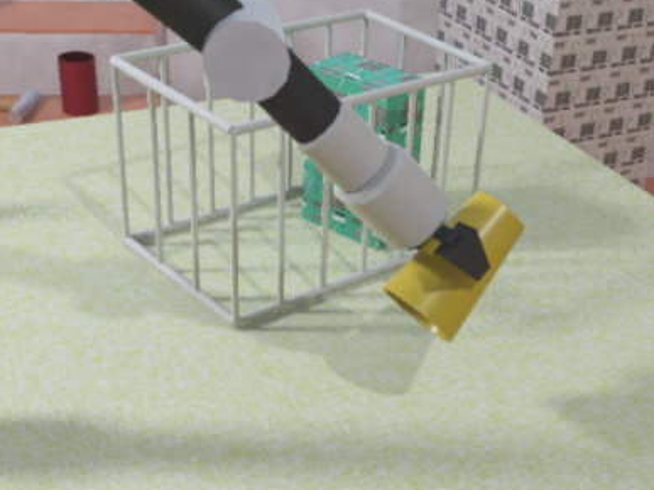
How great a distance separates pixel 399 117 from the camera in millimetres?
1048

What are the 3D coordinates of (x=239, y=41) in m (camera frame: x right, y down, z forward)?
(-0.051, -0.121, 0.685)

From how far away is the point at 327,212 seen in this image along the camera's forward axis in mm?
978

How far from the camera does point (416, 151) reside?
1.091 meters

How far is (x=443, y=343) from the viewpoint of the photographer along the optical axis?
95.9 cm

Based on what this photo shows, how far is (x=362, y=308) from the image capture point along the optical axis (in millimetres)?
1005

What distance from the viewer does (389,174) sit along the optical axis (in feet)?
2.455

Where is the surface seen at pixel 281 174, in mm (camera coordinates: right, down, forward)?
(-36, -57, 929)

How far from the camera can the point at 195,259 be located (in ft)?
3.240

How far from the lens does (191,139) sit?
93.3 cm

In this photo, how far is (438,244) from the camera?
0.811 m

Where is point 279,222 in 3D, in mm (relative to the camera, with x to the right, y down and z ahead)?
(-39, -19, 950)
